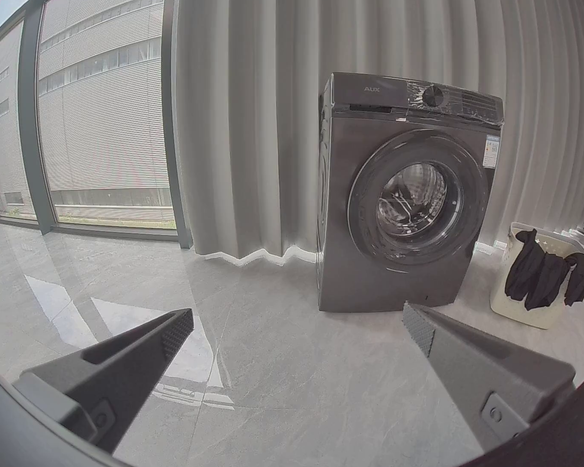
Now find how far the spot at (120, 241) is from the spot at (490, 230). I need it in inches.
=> 98.6
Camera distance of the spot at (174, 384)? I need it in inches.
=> 22.8
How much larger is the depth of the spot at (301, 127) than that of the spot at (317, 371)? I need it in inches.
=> 10.9
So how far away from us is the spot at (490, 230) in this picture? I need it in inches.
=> 46.0
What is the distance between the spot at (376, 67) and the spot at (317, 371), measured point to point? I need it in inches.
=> 49.3
